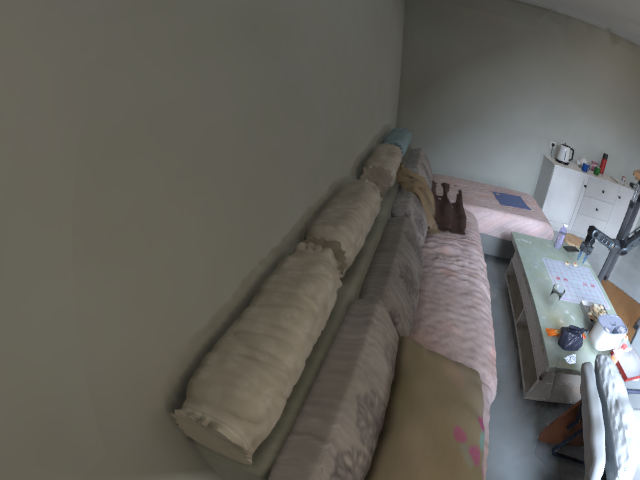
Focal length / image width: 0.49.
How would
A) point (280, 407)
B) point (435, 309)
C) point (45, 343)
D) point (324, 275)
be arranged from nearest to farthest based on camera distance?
point (45, 343) → point (280, 407) → point (324, 275) → point (435, 309)

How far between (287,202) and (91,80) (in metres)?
0.773

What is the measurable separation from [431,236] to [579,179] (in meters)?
2.413

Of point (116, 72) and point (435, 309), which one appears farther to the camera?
point (435, 309)

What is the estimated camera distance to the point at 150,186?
1.573 ft

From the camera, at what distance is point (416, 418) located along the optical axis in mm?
778

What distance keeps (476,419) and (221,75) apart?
1173mm

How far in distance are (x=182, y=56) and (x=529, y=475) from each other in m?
1.998

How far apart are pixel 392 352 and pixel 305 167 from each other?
725mm

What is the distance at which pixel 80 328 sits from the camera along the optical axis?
1.228ft

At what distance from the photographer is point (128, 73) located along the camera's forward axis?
1.209ft

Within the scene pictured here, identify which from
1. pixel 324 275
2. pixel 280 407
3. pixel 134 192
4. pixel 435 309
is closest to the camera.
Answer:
pixel 134 192

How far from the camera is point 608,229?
2.767m

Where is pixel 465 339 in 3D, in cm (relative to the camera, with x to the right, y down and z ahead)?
(63.6, 43.5, 123.6)

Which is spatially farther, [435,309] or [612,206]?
[612,206]

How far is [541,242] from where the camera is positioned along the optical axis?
2021mm

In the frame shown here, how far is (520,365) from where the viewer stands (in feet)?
5.188

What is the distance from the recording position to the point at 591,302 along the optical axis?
137.8 centimetres

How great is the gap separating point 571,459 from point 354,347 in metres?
1.440

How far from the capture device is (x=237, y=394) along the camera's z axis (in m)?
0.580

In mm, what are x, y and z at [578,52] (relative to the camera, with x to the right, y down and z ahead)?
(3009, -2182, 2334)

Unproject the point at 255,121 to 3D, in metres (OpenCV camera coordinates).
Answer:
(-0.163, -0.300, 0.751)

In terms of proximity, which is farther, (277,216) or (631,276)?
(631,276)
